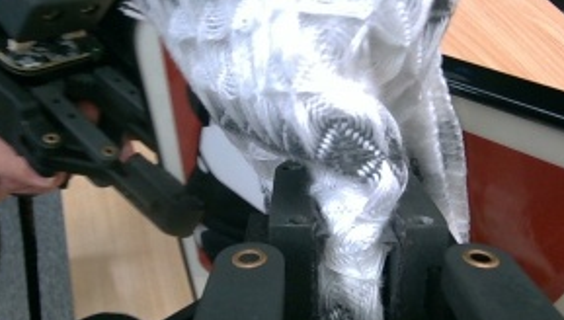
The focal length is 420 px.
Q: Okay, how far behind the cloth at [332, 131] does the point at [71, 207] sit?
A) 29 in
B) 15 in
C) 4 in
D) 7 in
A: B) 15 in
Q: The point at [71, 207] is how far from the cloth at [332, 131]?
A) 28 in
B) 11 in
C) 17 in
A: C) 17 in
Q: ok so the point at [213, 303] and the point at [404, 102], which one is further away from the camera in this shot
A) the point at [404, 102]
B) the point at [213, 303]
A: A) the point at [404, 102]
